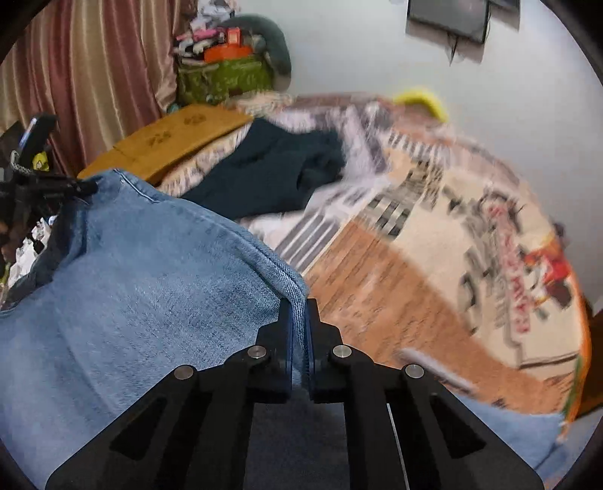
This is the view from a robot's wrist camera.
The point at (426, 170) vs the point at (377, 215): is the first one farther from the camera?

Yes.

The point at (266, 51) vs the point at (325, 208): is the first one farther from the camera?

Yes.

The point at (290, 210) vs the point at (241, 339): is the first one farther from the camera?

Yes.

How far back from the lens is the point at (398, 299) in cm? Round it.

Its depth is about 18 cm.

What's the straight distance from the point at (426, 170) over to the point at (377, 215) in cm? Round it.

I get 27 cm.

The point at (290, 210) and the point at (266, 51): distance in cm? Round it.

That's roughly 149 cm.

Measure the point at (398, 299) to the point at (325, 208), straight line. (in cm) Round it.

10 cm

